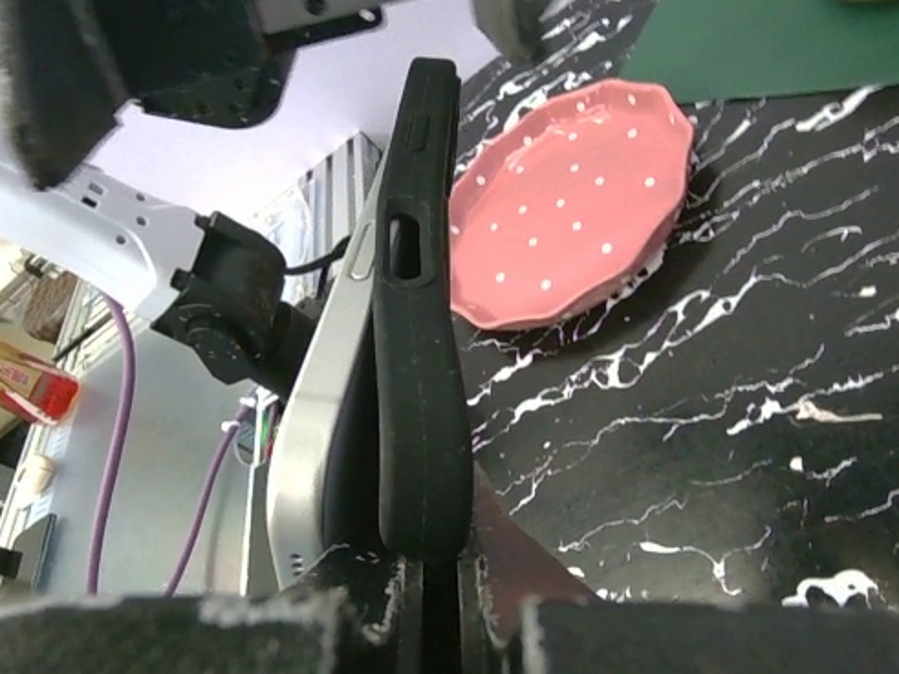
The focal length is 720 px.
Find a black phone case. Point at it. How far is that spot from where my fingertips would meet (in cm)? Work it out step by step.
Where the fingertips would meet: pixel (439, 469), depth: about 14.9 cm
Black phone case: pixel (427, 458), depth: about 8.8 cm
Forward = object depth - fingertip depth = 8.8 - 14.9 = -6.1 cm
Right of the fingertips: about -0.1 cm
Down from the fingertips: about -0.9 cm
Distance = sqrt(forward^2 + right^2 + down^2) = sqrt((-6.1)^2 + (-0.1)^2 + (-0.9)^2) = 6.2 cm
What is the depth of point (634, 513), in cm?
35.1
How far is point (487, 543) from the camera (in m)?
0.10
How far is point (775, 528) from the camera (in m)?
0.31
